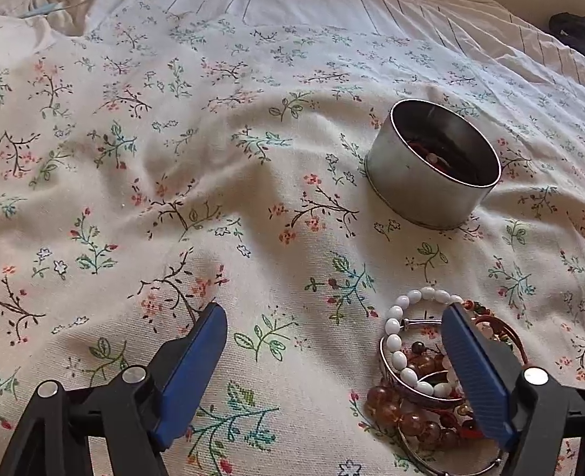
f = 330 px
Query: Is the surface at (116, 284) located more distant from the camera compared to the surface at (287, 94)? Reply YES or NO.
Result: NO
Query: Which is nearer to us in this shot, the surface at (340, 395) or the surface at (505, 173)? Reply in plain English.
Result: The surface at (340, 395) is nearer the lens.
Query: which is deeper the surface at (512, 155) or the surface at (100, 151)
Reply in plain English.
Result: The surface at (512, 155), it's more distant.
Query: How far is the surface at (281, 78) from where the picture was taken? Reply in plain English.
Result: That's 31 centimetres.
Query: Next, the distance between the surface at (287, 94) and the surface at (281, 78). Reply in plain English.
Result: About 7 centimetres.
